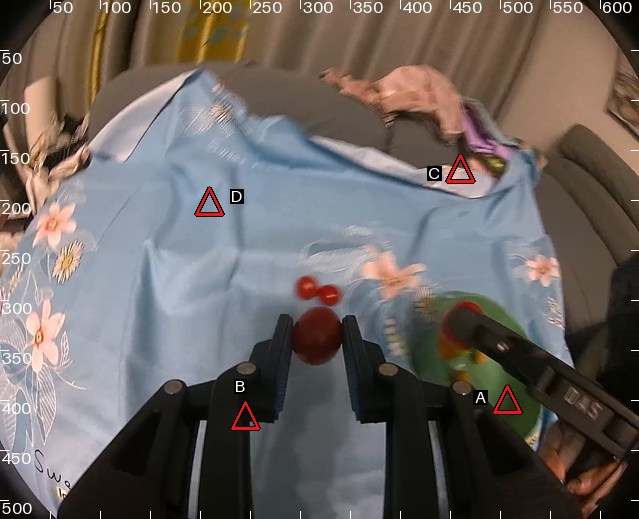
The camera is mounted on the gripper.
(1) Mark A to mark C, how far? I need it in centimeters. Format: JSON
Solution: {"answer_cm": 54.9}
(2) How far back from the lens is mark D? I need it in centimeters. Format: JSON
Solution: {"answer_cm": 32.1}
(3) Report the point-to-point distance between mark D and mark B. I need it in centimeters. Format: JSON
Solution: {"answer_cm": 32.2}
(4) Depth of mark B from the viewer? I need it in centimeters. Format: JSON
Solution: {"answer_cm": 6.1}
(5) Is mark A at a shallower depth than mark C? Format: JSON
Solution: {"answer": true}
